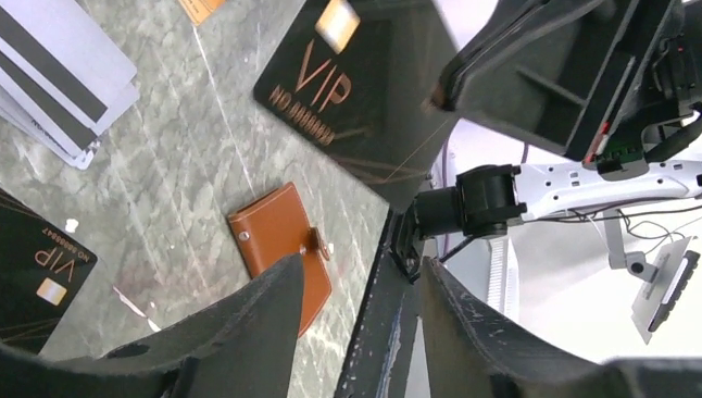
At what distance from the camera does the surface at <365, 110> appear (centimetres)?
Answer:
12.8 centimetres or so.
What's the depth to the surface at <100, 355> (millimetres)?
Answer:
Approximately 236 millimetres.
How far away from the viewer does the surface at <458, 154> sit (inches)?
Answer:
35.4 inches or so.
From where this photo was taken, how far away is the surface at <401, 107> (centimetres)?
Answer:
The surface at <401, 107> sits about 13.8 centimetres away.
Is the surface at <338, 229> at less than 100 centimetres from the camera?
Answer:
Yep
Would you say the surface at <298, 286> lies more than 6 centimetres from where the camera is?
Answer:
Yep
